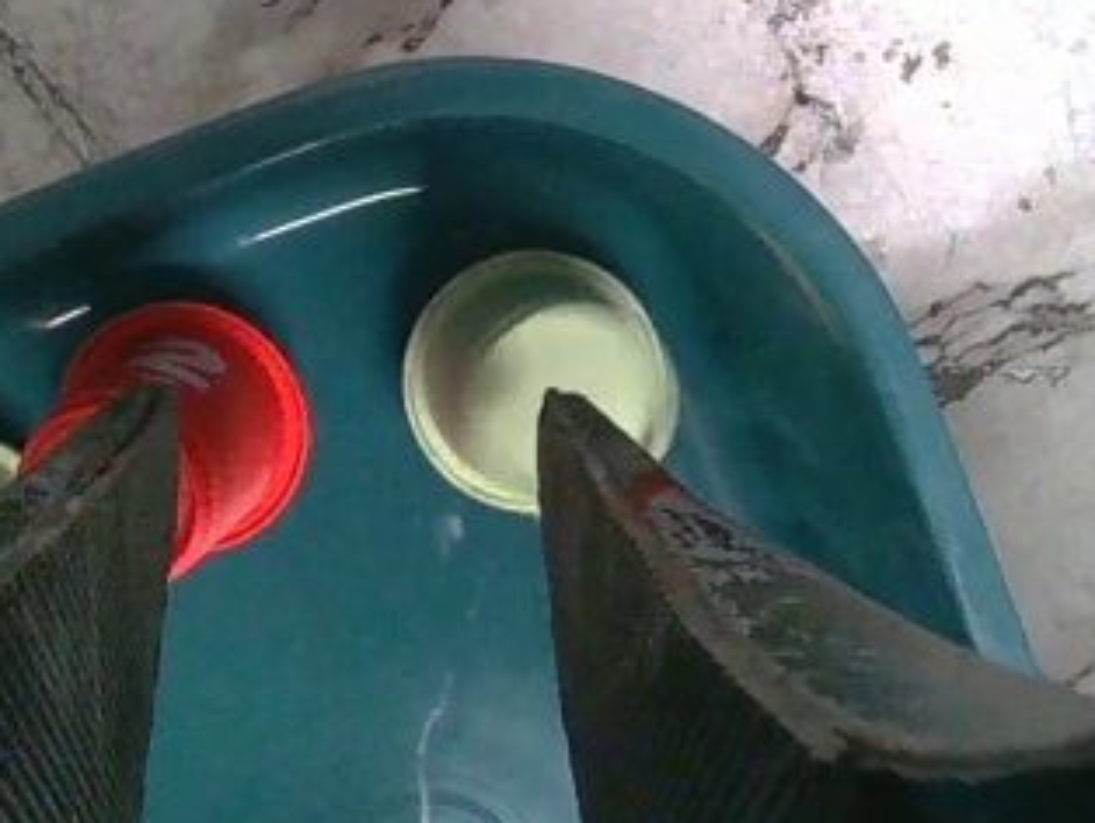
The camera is 7.9 inches above the work surface.
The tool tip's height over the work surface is 2.2 inches.
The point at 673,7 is 0.0 inches above the work surface.
